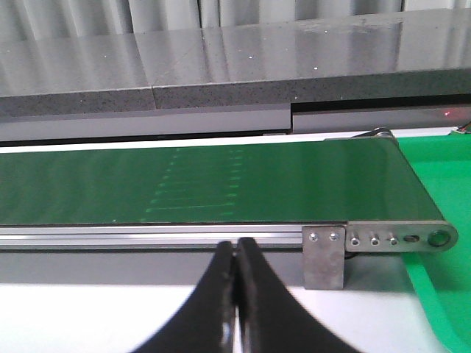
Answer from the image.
**To drag the green tray at (438, 158) across to the metal bracket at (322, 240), does it go up or down in the image?**
Down.

**The green tray at (438, 158) stays put; if you carried the metal bracket there, would you move it right or left across the image?**
Right.

**Imagine the robot picked up the green tray at (438, 158) and placed it at the metal bracket. Would it have moved the object closer to the camera or farther from the camera?**
Closer.

